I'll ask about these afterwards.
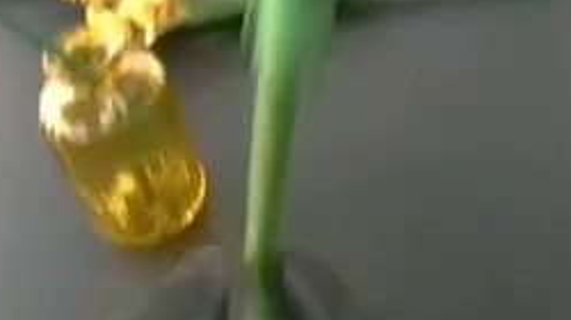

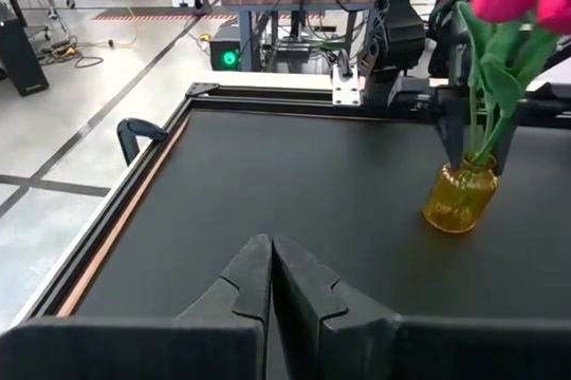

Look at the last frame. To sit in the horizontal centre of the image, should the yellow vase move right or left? Left
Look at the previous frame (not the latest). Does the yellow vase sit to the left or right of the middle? Left
